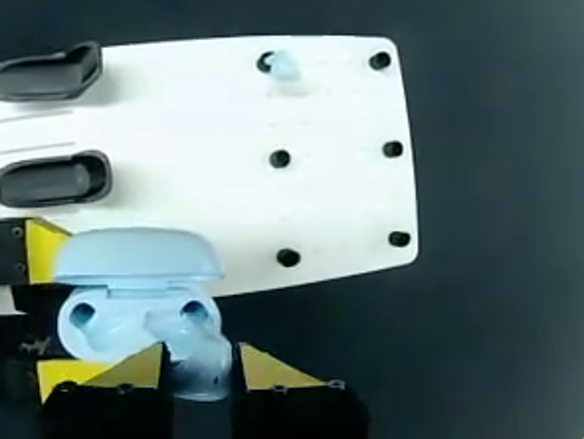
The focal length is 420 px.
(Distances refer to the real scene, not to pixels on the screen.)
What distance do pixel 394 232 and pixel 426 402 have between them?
160 mm

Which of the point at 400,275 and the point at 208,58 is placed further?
the point at 400,275

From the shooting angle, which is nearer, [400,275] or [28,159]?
[28,159]

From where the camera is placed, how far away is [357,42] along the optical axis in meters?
0.267

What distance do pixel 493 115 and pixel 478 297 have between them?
150 millimetres

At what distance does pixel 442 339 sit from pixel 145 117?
0.278m

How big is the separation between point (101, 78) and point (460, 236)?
28.1cm

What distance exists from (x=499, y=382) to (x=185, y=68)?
1.274 ft

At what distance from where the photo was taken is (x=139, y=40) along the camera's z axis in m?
0.230

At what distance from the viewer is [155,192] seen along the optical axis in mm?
234

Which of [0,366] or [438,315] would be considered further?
[438,315]

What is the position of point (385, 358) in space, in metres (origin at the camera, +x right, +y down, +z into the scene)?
(0.074, 0.105, 0.301)

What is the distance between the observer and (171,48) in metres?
0.230

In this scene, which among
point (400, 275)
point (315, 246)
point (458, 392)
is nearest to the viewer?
point (315, 246)

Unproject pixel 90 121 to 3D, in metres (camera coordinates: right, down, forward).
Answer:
(-0.117, -0.057, 0.219)

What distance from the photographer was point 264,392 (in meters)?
0.088

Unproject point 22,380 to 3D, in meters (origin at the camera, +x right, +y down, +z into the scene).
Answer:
(-0.083, 0.055, 0.107)

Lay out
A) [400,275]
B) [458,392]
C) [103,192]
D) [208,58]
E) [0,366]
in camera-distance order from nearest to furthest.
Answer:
[0,366], [103,192], [208,58], [400,275], [458,392]

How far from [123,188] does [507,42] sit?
1.139 ft

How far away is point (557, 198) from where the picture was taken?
1.161 ft

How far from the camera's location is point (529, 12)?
336 mm

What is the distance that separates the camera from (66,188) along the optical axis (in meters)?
0.192

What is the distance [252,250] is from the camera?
0.255m
